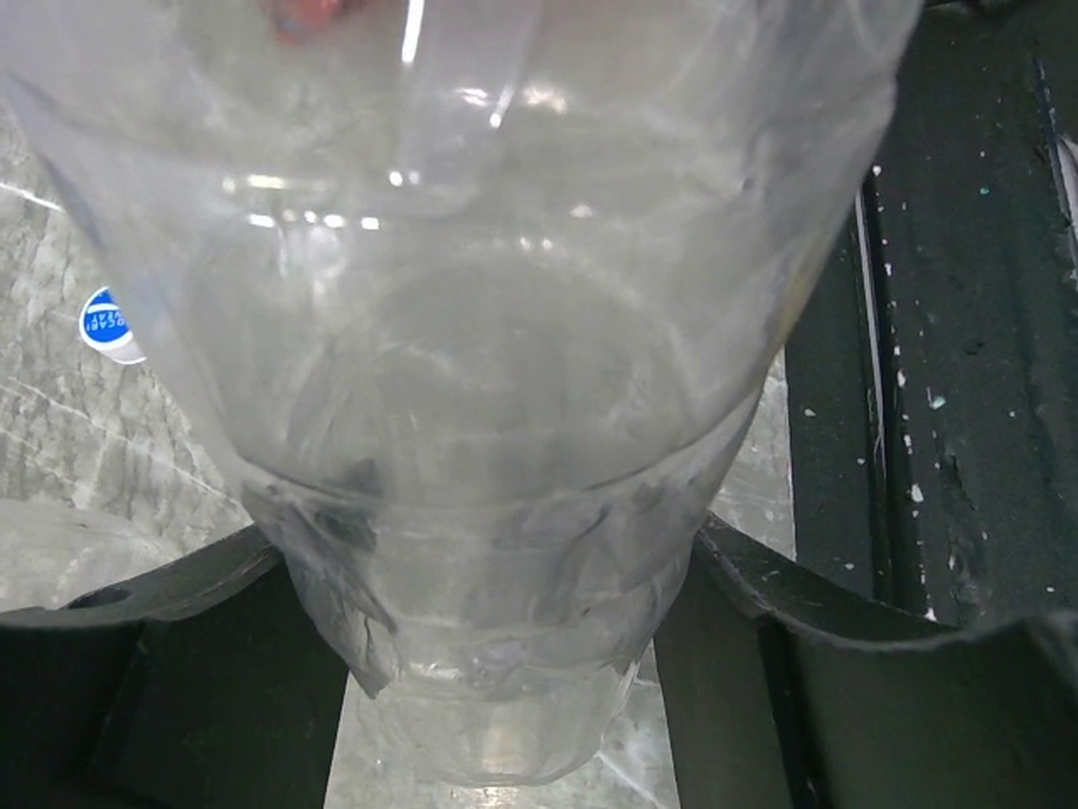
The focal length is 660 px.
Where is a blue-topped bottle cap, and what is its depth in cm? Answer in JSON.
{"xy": [103, 324], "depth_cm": 25.6}
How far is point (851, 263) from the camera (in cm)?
23.9
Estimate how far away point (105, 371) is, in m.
0.267
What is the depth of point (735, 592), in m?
0.082
